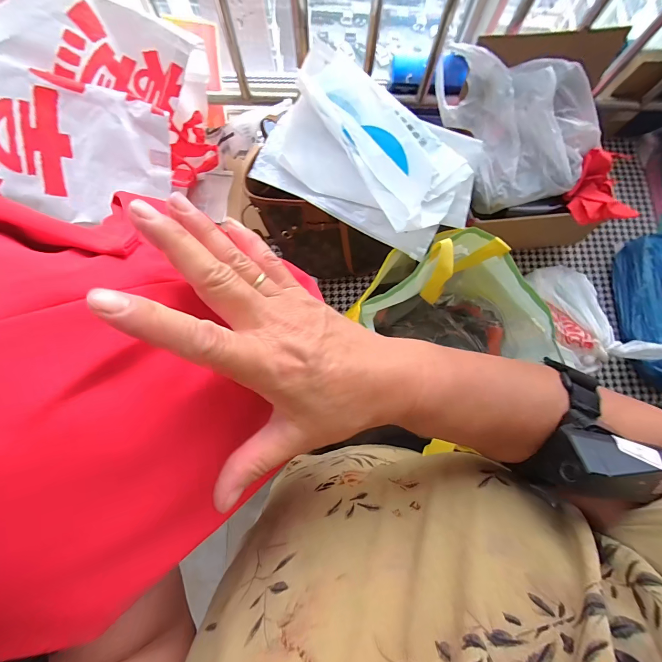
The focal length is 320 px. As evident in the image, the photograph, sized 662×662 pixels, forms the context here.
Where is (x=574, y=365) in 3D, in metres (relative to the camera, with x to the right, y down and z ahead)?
(0.490, 0.069, 0.641)

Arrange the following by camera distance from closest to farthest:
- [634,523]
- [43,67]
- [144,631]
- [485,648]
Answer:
[485,648] < [634,523] < [144,631] < [43,67]

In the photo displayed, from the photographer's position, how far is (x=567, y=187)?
1.985 feet

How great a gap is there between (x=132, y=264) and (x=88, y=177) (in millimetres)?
469

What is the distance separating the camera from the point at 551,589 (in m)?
0.16

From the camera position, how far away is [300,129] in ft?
1.68

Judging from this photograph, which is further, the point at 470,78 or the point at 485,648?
the point at 470,78

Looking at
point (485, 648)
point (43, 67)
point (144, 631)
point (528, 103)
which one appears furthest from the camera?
point (528, 103)

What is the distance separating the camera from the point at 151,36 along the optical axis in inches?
20.03

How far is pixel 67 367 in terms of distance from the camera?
0.14 meters

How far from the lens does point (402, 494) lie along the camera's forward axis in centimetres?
23.9

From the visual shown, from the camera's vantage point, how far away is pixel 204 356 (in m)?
0.14

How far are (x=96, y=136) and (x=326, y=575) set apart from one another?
0.64 meters

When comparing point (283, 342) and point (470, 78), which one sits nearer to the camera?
point (283, 342)

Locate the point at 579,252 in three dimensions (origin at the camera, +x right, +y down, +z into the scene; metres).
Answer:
(0.605, -0.192, 0.776)

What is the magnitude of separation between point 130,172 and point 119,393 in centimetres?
51.0

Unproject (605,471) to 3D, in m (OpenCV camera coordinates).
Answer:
(0.145, 0.074, 0.169)

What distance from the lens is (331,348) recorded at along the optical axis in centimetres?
17.1

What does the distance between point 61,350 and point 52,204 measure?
0.49 metres

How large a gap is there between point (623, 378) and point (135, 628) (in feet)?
3.09

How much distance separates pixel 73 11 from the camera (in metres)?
0.47

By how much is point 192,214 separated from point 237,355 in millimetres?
79

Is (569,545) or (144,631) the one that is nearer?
(569,545)
